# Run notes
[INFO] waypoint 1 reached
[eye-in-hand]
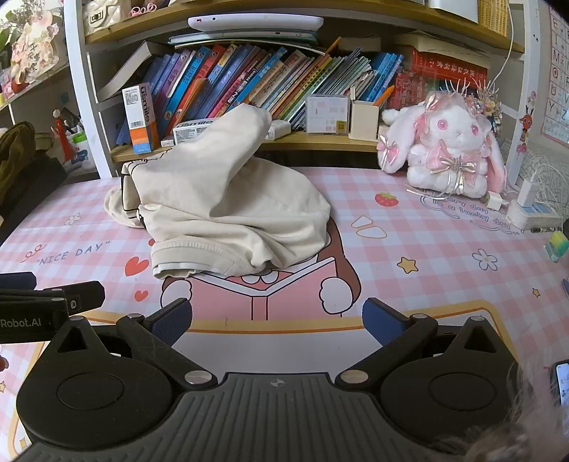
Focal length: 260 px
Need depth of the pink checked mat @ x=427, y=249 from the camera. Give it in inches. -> about 11.4 inches
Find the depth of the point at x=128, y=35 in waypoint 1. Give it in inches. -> about 15.0 inches
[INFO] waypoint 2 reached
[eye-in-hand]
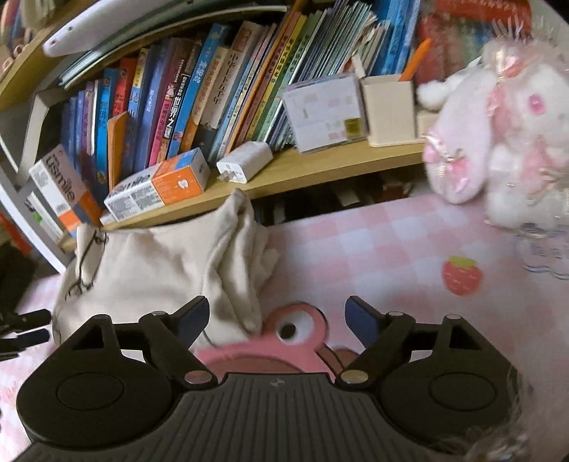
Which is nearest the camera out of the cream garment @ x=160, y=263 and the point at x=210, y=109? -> the cream garment @ x=160, y=263
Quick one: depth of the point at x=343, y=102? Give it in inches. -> about 10.0 inches
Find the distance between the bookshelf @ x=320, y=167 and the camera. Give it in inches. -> about 10.6 inches
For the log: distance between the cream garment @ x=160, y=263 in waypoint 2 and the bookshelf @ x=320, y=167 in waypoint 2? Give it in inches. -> about 7.3 inches
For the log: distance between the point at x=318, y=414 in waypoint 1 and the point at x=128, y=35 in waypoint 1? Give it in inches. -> about 26.3 inches
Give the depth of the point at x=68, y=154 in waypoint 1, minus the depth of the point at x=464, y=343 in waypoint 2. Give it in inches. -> 16.7 inches
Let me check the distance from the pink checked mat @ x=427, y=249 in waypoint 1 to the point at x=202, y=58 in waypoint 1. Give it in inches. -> about 20.1 inches
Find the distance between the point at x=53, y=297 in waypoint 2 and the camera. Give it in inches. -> about 12.7 inches
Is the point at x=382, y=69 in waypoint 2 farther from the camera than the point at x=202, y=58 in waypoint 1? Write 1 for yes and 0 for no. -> 0
